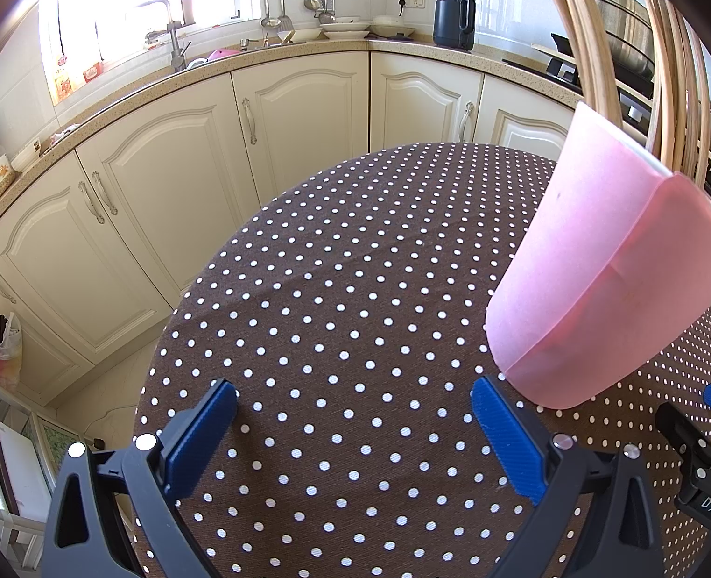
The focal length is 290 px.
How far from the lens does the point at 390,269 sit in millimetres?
155

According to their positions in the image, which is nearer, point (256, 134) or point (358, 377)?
point (358, 377)

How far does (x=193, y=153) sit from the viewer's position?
0.608 meters

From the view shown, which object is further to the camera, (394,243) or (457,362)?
(394,243)

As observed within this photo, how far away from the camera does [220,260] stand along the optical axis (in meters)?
0.156

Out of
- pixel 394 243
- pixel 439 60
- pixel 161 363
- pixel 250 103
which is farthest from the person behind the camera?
pixel 250 103

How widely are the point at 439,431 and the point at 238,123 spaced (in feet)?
2.658

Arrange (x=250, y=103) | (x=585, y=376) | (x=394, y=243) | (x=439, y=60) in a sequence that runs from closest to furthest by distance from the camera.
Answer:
(x=585, y=376), (x=394, y=243), (x=439, y=60), (x=250, y=103)

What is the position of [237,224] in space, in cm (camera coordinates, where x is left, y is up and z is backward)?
(37.8, 21.1, -85.5)

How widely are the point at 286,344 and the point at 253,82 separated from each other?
75.9 cm

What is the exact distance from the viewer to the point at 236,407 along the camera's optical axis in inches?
4.09

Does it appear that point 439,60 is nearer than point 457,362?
No

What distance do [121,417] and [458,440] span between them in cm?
118.0

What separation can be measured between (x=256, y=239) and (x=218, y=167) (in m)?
0.684

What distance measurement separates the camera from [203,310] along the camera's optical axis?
0.438 feet

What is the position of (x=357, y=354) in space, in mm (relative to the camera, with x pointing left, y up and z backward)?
(-1, -29, -124)

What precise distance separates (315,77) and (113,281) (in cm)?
85.6

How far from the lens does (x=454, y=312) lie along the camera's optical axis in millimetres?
139

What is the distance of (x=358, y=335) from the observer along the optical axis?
130mm

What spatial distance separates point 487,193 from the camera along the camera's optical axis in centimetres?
20.7

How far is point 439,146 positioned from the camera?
257mm

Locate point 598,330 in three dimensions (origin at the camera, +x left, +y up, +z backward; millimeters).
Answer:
(-78, -12, -67)

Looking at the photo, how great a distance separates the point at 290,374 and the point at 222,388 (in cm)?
3.1
